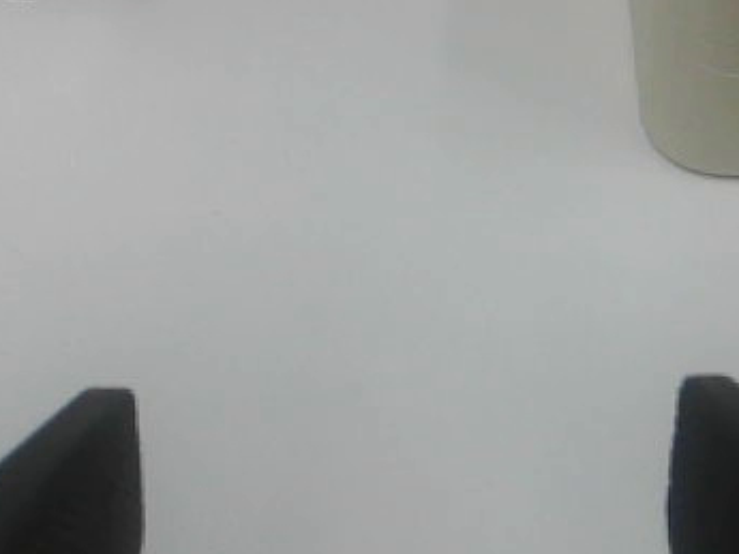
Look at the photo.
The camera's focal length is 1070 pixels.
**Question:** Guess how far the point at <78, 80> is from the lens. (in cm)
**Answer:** 50.0 centimeters

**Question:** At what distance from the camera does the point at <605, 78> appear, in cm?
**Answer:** 48.8 centimeters

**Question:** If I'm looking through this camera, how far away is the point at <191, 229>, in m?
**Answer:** 0.449 meters

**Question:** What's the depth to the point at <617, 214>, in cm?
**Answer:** 44.5 centimeters

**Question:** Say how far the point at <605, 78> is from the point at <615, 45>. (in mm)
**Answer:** 23 millimeters

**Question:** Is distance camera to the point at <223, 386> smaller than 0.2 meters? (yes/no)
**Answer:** no

